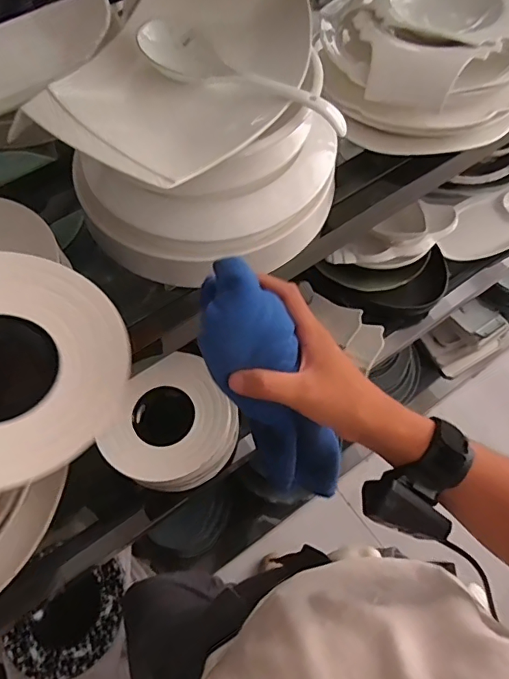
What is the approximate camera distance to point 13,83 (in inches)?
23.76

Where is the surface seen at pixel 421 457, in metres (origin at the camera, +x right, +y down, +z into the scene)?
(0.125, 0.089, 0.357)

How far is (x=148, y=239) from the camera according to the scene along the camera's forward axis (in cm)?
54.4

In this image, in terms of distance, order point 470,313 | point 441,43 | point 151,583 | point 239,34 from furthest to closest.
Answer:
point 470,313 > point 151,583 > point 441,43 > point 239,34

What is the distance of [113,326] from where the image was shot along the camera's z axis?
15.58 inches

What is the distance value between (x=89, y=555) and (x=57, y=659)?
0.695 ft

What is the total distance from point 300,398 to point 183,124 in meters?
0.285

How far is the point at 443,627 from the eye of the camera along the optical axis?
30.2cm

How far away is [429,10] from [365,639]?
0.700m

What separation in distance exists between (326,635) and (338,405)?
0.533 feet

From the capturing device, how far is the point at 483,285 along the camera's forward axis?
134.8 centimetres

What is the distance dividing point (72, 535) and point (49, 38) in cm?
97.1

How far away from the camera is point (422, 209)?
831 millimetres

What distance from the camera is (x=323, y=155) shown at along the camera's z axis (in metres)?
0.621

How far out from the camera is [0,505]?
66.6 centimetres

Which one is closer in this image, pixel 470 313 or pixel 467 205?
pixel 467 205

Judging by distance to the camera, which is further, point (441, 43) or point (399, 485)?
point (441, 43)

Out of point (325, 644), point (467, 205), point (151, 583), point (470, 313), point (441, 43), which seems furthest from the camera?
point (470, 313)

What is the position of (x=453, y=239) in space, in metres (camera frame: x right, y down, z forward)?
(0.411, -0.206, 0.980)

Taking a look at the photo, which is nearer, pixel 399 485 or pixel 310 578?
pixel 399 485

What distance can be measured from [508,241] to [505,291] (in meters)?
0.405

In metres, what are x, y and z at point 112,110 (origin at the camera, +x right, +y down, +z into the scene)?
(-0.133, -0.215, 0.445)

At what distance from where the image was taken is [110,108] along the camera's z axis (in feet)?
1.461
